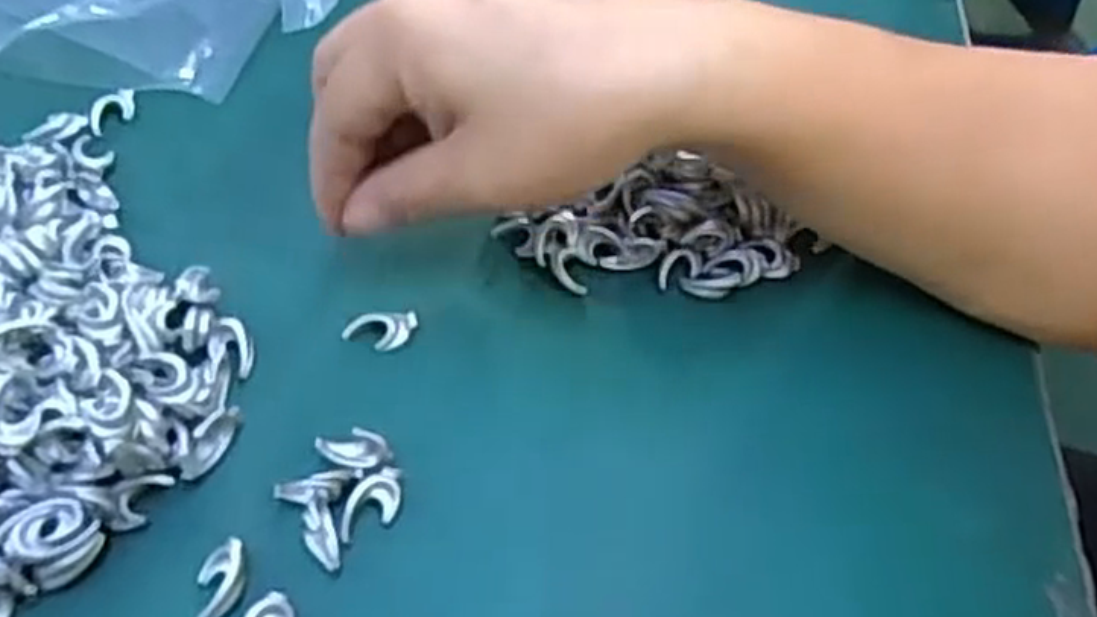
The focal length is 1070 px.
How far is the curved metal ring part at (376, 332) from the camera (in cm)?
32.4
